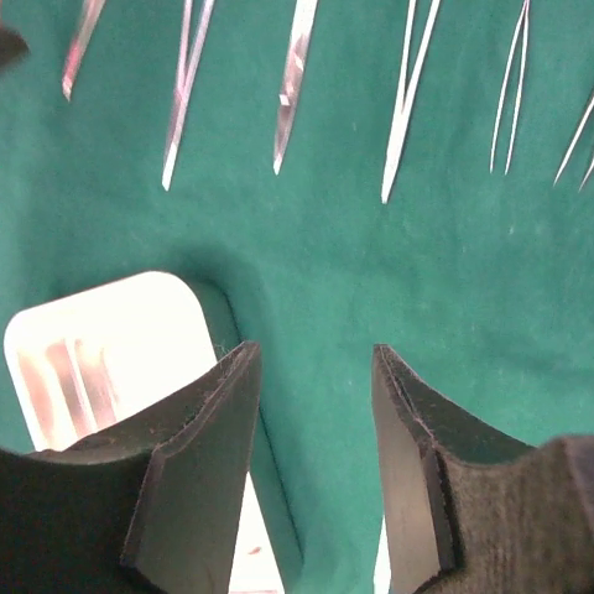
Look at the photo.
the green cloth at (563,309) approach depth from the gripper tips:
0.078 m.
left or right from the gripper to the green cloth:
Right.
